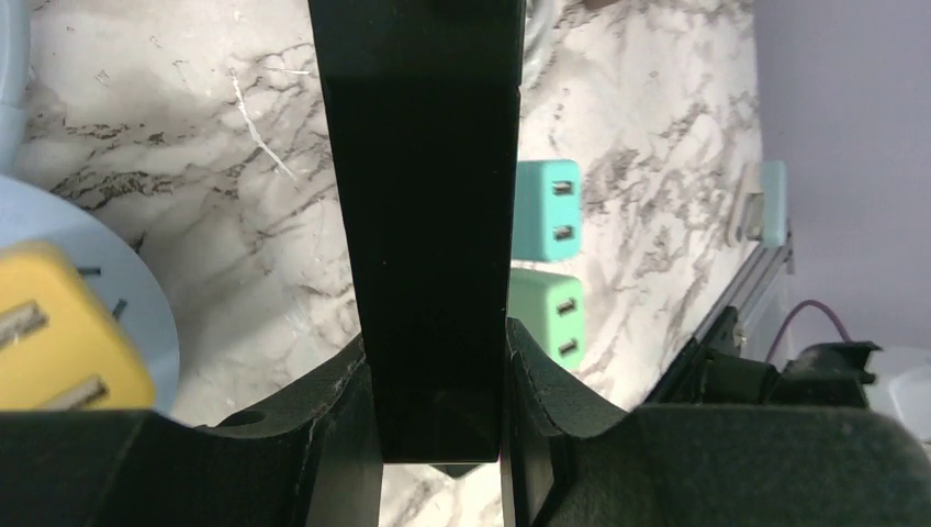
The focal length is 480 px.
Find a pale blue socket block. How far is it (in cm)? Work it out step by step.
Position in the image: (548, 191)
Edge pixels: (546, 160), (546, 260)
Apparent span = 260 - 160 = 100 px
Actual span ≈ 3.8 cm
Distance = focal length * actual span / apparent span = 480 * 3.8 / 100 = 18.2 cm
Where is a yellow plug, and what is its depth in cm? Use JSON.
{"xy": [73, 368], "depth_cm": 9.3}
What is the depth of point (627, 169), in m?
0.367
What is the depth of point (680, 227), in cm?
44.2
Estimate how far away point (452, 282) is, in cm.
9.4
